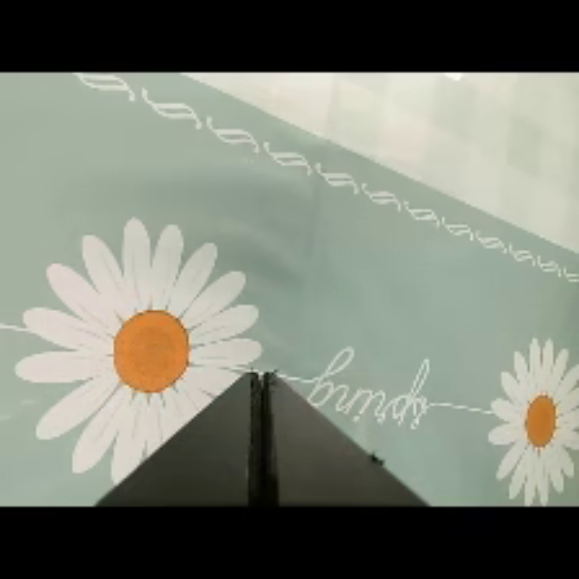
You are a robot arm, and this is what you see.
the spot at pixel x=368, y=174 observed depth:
36.2 centimetres
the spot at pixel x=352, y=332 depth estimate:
35.4 centimetres
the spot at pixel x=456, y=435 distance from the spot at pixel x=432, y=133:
19.5 centimetres
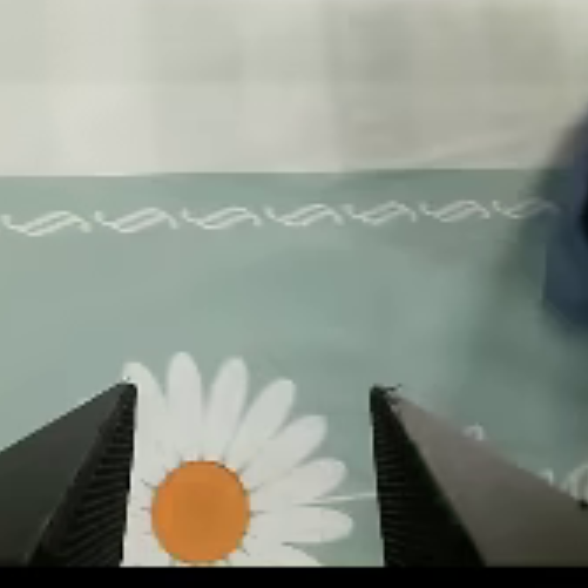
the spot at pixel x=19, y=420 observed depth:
30.3 centimetres
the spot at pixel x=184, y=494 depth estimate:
31.6 centimetres
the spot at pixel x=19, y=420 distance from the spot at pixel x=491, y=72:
25.5 centimetres
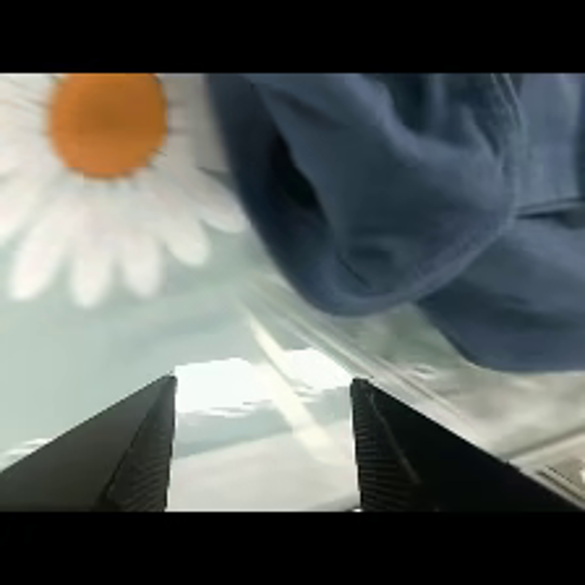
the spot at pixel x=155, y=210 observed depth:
21.3 centimetres
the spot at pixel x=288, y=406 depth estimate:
27.5 centimetres
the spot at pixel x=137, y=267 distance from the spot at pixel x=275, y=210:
5.7 centimetres
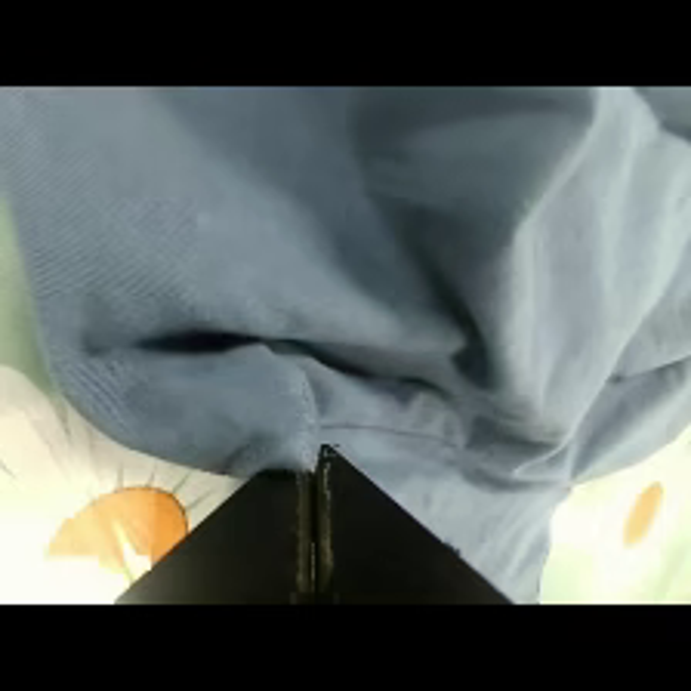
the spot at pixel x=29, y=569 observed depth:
16.7 centimetres
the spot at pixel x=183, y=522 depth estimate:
19.3 centimetres
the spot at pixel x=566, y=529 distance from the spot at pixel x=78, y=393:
26.1 centimetres
